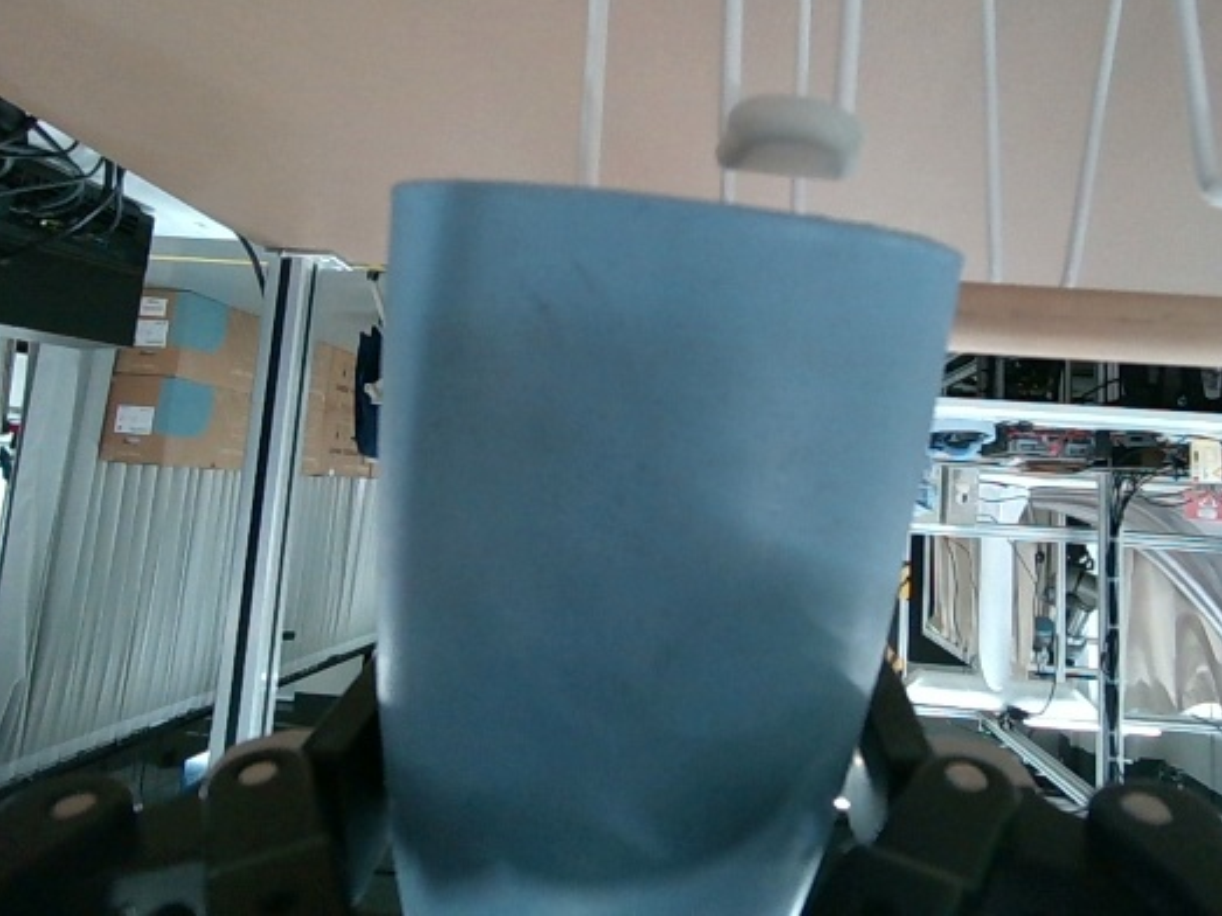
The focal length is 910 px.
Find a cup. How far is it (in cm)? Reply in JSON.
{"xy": [648, 564], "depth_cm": 11.2}
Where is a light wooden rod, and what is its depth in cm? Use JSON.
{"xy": [1183, 325], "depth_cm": 16.7}
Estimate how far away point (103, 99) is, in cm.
53.1
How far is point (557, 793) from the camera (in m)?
0.12
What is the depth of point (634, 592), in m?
0.11
